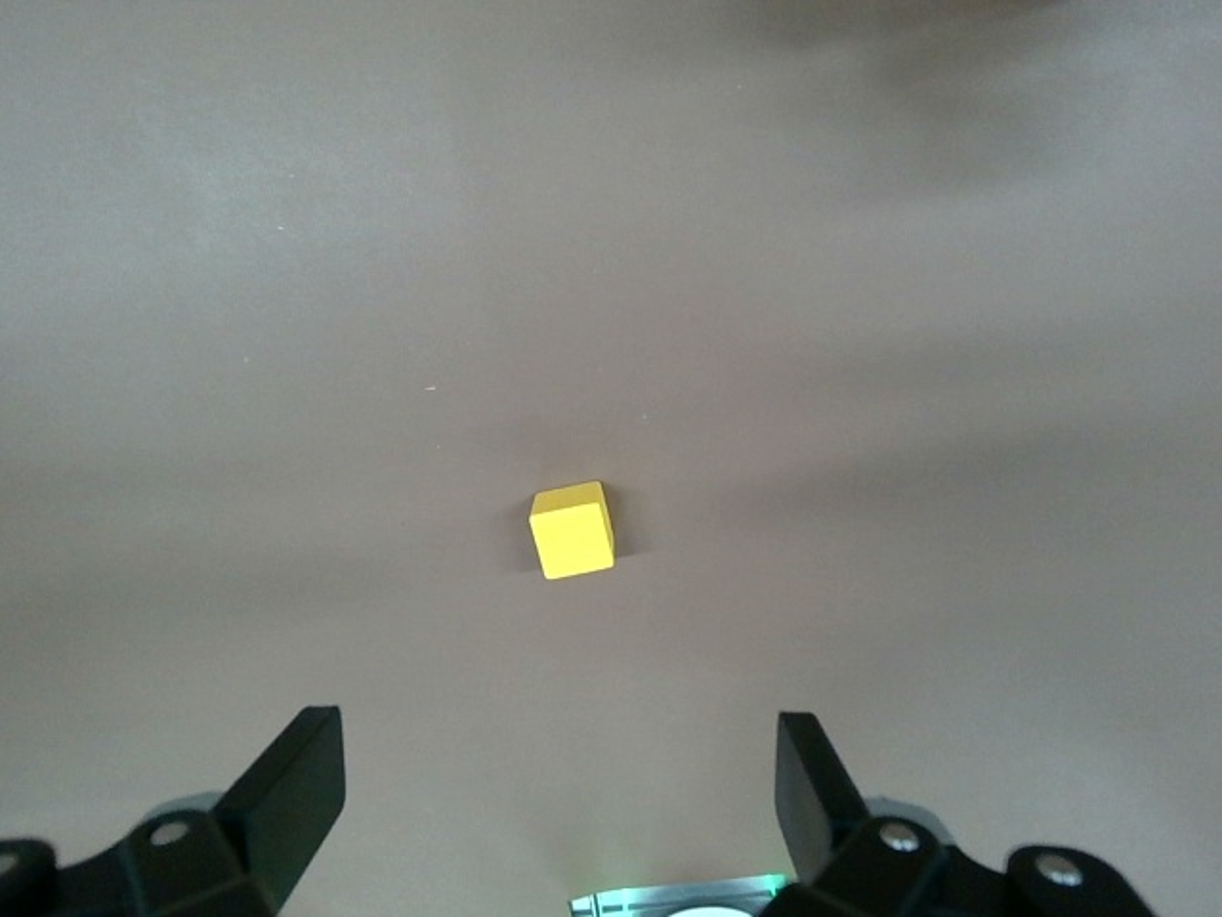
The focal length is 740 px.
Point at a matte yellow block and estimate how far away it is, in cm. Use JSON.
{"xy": [569, 520], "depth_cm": 50.2}
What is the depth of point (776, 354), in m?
0.522
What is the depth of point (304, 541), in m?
0.564
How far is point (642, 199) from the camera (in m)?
0.492
